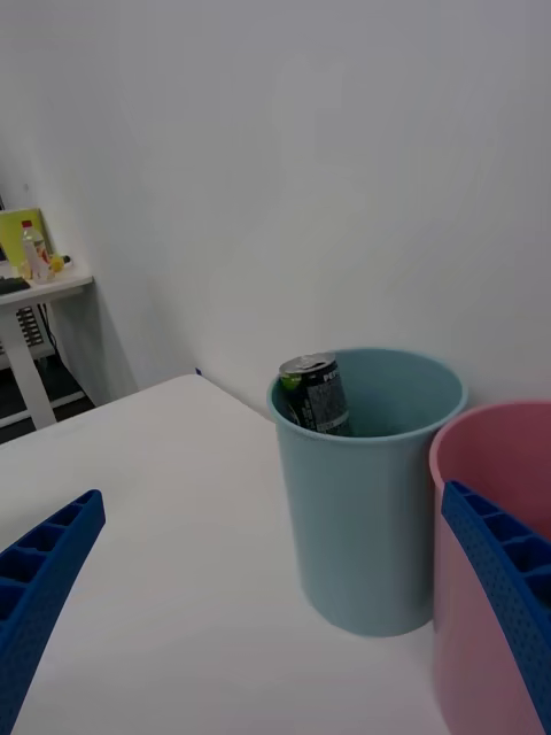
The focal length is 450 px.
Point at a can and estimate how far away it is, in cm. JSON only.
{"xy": [312, 392], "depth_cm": 39.6}
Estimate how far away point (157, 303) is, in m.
1.105
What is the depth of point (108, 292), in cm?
146.5
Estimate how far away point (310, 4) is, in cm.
43.5
